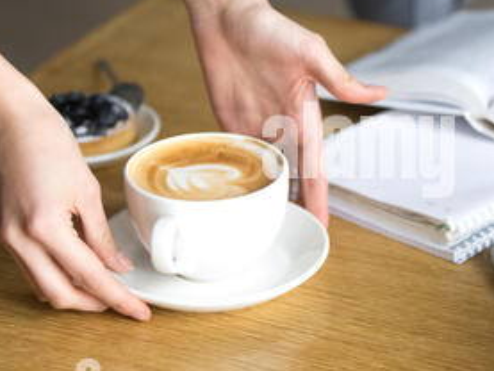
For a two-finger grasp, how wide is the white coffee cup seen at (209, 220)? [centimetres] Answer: 10.5 cm
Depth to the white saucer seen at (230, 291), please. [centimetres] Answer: 104.3 cm
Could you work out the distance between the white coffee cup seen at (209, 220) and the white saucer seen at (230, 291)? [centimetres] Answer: 6.2 cm
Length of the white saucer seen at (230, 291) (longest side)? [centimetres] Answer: 14.9 cm
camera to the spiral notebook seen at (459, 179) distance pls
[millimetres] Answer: 1195 mm
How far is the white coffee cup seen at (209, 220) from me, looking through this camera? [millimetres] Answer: 1010 mm
